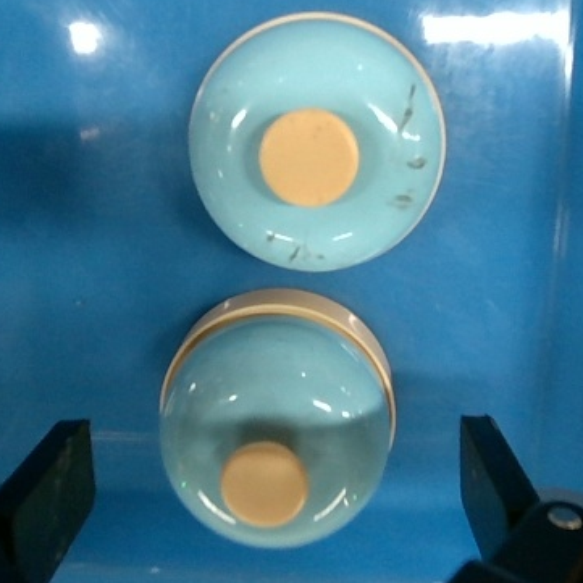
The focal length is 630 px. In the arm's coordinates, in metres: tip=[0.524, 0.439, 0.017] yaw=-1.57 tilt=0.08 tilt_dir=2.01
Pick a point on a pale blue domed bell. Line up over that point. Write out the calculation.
Pale blue domed bell: pixel (276, 419)
Where the gripper would land: (275, 428)
Offset right in the picture ≈ 0.003 m
Offset up in the picture ≈ 0.013 m
Picture right, in the arm's axes = (cos(yaw), sin(yaw)) = (cos(-1.57), sin(-1.57)) = (0.001, -1.000)
Picture up, in the arm's axes = (-sin(yaw), cos(yaw)) = (1.000, 0.001)
Move = offset right × picture right + offset up × picture up = 0.003 × (0.001, -1.000) + 0.013 × (1.000, 0.001) = (0.013, -0.003) m
New position = tip + move = (0.524, 0.439) + (0.013, -0.003) = (0.537, 0.436) m
Length of the move = √(0.013² + (-0.003)²) = 0.013 m
Already lined up (within 0.02 m)? 0.013 < 0.02, so yes
